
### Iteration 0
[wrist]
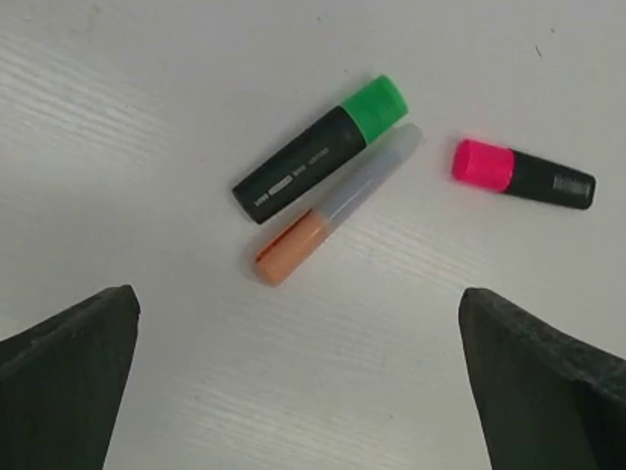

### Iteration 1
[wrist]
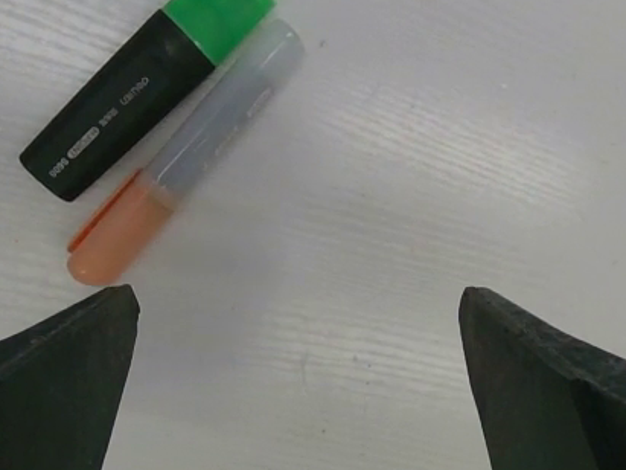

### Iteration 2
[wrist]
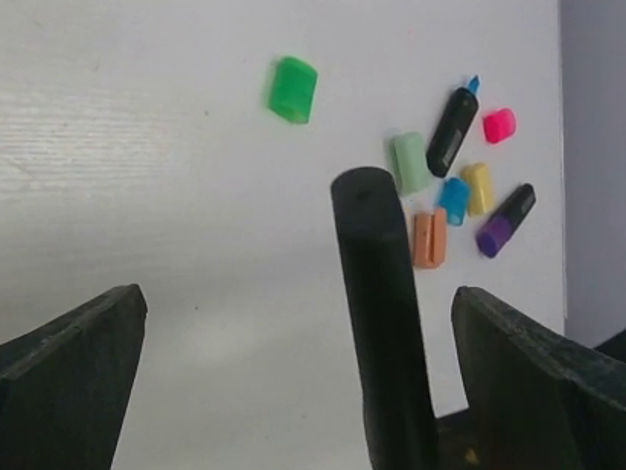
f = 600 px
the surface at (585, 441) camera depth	0.077 m
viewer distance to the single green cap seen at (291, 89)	0.333 m
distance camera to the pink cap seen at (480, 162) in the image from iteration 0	0.344 m
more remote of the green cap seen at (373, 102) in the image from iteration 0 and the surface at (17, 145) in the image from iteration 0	The green cap seen at (373, 102) in the image from iteration 0
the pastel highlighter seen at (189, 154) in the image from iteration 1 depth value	0.212 m
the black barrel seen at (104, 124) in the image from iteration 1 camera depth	0.207 m
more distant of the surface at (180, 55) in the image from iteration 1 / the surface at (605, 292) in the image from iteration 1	The surface at (605, 292) in the image from iteration 1
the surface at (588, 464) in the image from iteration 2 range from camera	0.076 m
